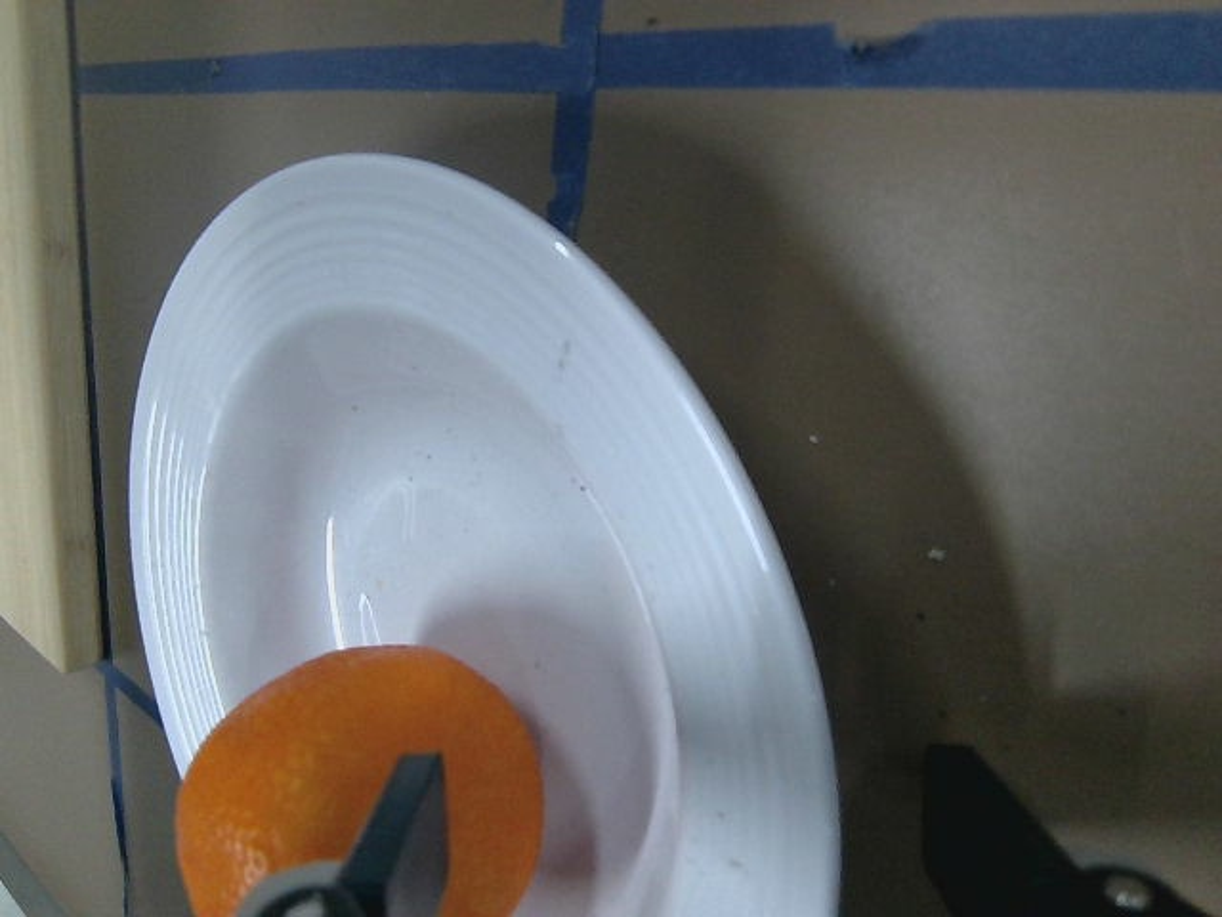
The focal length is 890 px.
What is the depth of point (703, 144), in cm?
16.1
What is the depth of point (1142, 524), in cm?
12.7
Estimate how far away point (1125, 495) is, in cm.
12.8
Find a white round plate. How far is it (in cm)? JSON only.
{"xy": [417, 430], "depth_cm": 21.0}
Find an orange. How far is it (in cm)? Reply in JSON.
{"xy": [281, 788], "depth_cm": 16.6}
